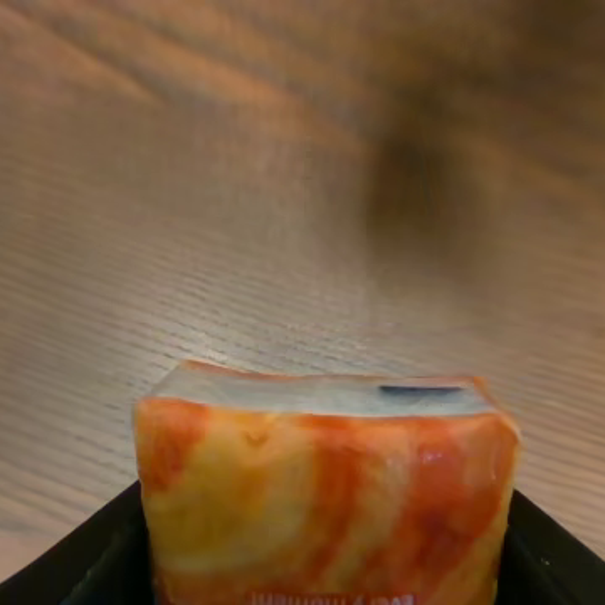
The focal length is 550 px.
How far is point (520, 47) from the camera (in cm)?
18.9
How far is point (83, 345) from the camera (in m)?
0.217
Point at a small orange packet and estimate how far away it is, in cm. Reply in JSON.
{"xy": [330, 479], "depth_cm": 6.7}
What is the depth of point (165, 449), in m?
0.070
